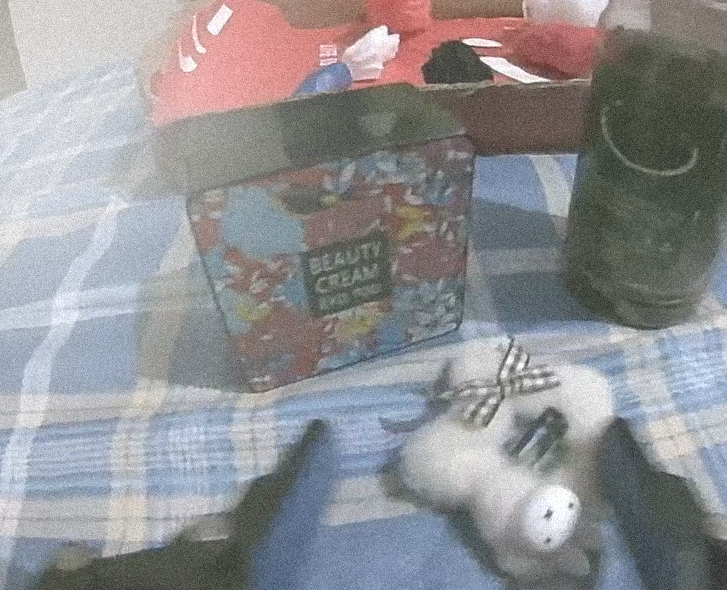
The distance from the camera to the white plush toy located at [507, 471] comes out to 4 inches.
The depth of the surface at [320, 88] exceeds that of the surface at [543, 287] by 4 inches.
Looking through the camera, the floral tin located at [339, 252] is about 5 inches away.
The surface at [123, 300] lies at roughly 7 inches from the camera.
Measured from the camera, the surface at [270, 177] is 4 inches away.
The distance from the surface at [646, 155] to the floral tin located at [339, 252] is 3 inches.
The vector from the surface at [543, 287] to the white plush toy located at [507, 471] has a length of 3 inches.
